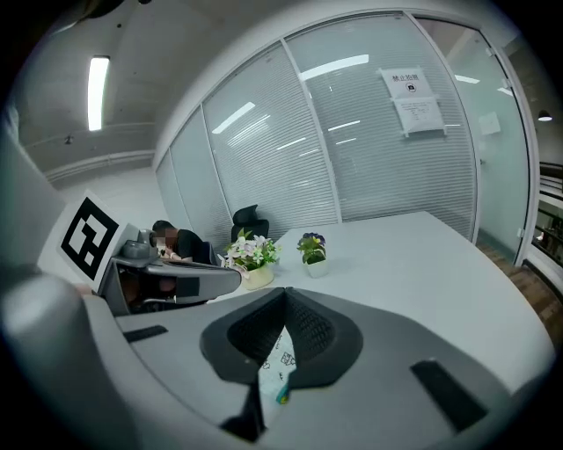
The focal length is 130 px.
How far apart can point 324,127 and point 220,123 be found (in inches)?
40.72

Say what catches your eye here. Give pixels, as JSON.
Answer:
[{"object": "printed pouch", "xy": [274, 366]}]

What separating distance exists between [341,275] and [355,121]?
901 mm

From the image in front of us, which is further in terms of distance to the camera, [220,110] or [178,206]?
[178,206]

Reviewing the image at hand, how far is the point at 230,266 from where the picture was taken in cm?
44.7

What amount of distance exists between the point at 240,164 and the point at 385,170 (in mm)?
1157

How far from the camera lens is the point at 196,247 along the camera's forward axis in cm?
111.8

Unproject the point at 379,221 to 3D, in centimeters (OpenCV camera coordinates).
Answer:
(58.7, -1.3, 71.9)

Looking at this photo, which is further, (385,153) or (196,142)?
(196,142)

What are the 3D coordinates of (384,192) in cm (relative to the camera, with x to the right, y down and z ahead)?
(65.2, -20.2, 73.2)

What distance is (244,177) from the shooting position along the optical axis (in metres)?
1.166

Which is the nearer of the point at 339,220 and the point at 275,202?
the point at 339,220

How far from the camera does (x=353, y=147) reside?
0.731m

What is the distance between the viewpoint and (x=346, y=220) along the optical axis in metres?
0.906

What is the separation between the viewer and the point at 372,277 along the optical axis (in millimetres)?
355

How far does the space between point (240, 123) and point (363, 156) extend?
3.436 ft

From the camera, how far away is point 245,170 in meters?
1.138

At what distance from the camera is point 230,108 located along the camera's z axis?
0.982 metres
